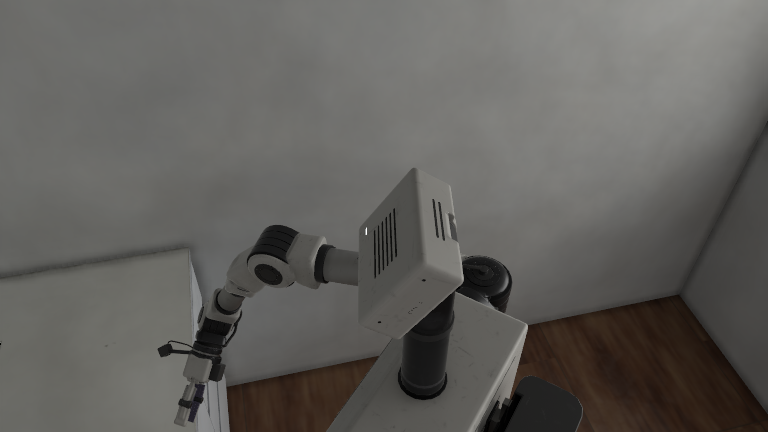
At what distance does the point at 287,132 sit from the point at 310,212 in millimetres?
302

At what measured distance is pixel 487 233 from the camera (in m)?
2.173

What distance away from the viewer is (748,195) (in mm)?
2267

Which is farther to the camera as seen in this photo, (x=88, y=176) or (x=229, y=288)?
(x=88, y=176)

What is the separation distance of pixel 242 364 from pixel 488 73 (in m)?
1.361

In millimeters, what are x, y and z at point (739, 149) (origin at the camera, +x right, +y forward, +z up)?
(1213, 2196, 227)

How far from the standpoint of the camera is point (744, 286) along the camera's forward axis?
7.739ft

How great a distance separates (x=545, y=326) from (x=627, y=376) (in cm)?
35.7

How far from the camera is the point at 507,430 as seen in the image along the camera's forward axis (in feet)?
2.793

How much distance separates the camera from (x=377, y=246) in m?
0.719

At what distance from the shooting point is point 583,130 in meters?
1.955

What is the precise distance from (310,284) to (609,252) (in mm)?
1590

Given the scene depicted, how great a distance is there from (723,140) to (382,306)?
189.6 centimetres

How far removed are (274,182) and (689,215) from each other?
61.23 inches

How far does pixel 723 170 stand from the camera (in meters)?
2.252

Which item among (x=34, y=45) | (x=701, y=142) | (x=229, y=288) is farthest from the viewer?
(x=701, y=142)

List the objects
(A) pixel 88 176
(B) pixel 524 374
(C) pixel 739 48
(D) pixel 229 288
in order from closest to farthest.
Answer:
(D) pixel 229 288 → (A) pixel 88 176 → (C) pixel 739 48 → (B) pixel 524 374

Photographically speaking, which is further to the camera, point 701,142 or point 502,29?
point 701,142

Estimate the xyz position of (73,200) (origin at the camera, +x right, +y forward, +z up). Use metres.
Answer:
(-0.810, 1.678, 0.040)

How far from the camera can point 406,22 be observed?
1.563 meters

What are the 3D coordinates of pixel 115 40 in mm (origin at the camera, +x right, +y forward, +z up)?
(-593, 1420, 387)

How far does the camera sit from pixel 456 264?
64.9 centimetres
